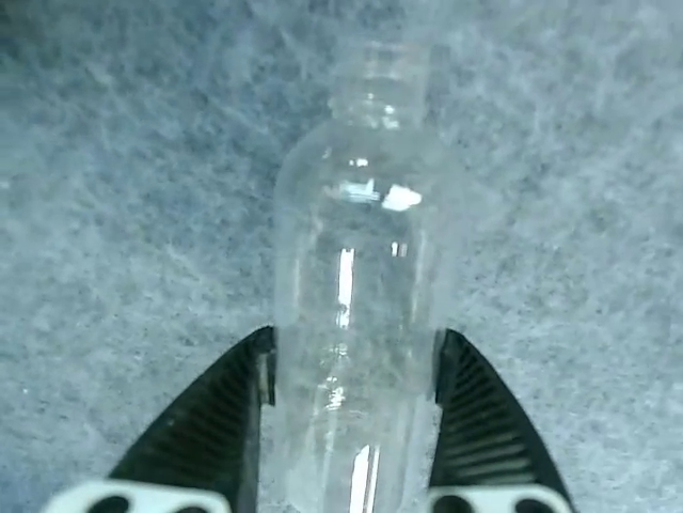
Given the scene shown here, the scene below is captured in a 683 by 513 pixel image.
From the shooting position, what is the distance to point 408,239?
4.67 inches

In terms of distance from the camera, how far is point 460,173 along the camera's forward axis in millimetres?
117

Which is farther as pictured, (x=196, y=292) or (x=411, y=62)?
(x=196, y=292)

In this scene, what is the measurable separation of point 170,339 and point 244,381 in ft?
0.18

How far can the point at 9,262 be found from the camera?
13.6 cm

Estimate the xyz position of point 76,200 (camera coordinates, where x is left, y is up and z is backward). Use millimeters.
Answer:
(73, 15, -127)

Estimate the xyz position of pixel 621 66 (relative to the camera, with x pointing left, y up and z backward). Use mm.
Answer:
(-59, 42, -106)

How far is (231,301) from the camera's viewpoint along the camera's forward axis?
13.9 cm

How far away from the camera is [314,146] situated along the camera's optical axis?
0.373ft

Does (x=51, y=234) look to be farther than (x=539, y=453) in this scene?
Yes

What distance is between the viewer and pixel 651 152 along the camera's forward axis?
0.11 meters

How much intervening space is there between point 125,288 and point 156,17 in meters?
0.07

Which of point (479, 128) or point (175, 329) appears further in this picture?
point (175, 329)

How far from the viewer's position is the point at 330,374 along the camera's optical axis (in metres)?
0.14

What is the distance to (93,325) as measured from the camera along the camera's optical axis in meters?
0.14

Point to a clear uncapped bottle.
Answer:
[358, 267]

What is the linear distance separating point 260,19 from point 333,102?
2.3 cm
